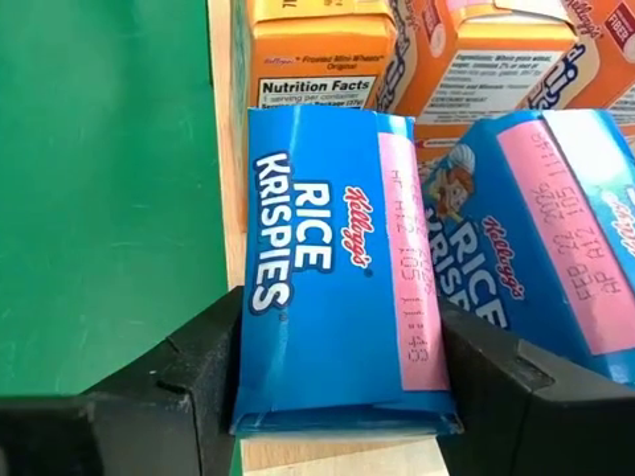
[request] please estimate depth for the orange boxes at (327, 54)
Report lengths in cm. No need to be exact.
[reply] approximately 12 cm
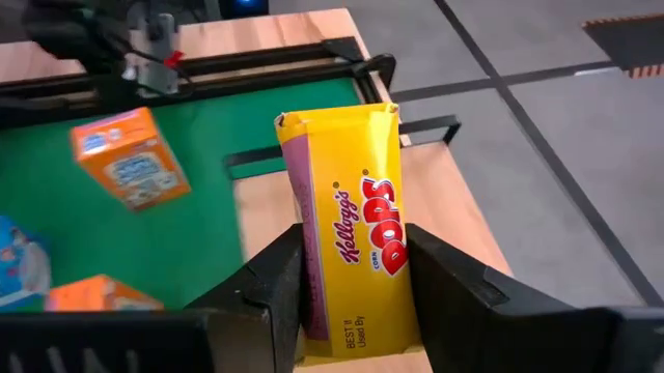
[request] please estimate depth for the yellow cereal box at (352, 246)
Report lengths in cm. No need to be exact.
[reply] approximately 9 cm
